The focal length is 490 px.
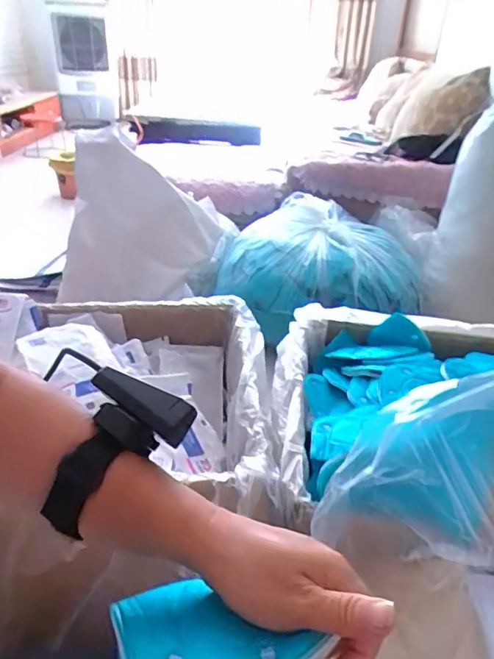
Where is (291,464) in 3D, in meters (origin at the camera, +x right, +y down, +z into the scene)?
(0.052, 0.159, 0.579)

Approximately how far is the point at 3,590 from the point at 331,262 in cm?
130.2

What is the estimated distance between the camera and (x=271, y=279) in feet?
5.460

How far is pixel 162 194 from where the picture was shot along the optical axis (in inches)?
53.30

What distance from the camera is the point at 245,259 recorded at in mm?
1796

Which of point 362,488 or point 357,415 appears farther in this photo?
point 357,415

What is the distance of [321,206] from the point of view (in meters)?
1.808

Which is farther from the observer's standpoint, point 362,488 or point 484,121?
point 484,121

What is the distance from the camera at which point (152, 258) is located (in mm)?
1413

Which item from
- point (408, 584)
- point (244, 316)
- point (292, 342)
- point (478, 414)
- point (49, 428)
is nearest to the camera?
point (49, 428)

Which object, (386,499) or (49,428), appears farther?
(386,499)

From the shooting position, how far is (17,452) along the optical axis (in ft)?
1.008

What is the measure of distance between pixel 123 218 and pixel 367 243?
33.85 inches

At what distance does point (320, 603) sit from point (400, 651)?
9.93 inches

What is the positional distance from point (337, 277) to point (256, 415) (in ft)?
3.449

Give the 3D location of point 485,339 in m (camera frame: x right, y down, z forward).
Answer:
(0.422, 0.018, 0.871)

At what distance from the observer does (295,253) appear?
5.559 ft

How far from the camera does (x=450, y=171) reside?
6.515 ft

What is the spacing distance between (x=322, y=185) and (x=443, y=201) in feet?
1.680

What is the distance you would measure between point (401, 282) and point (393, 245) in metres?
0.244

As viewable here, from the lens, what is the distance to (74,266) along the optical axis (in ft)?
4.798

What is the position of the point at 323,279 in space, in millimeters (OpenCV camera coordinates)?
(262, -172, 1680)

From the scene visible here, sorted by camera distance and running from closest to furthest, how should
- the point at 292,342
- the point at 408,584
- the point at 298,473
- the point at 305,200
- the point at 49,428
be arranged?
the point at 49,428
the point at 408,584
the point at 298,473
the point at 292,342
the point at 305,200
